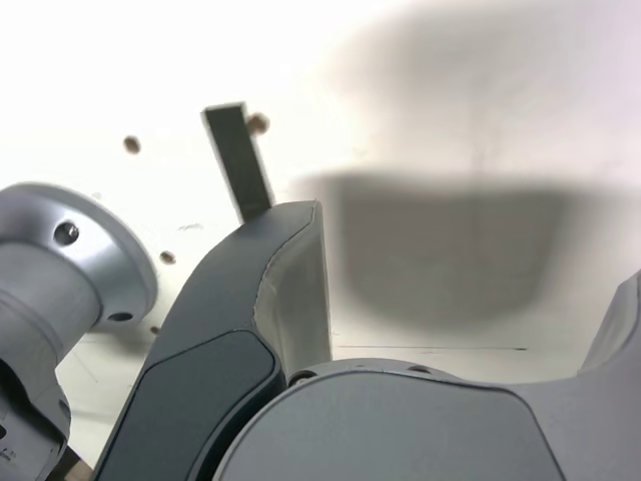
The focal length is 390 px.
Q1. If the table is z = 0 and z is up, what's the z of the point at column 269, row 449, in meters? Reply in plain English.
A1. Its height is 0.13 meters.

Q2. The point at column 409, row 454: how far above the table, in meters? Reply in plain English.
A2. Its height is 0.13 meters.

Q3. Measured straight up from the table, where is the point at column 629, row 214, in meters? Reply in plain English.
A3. It's 0.00 meters up.

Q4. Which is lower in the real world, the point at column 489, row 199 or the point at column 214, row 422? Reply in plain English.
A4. It's the point at column 489, row 199.

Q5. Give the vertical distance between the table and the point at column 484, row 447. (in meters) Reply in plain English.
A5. It's 0.13 meters up.

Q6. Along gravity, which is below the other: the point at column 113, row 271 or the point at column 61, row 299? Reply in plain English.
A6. The point at column 113, row 271 is lower.

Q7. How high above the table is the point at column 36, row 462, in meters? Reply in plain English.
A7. Its height is 0.09 meters.

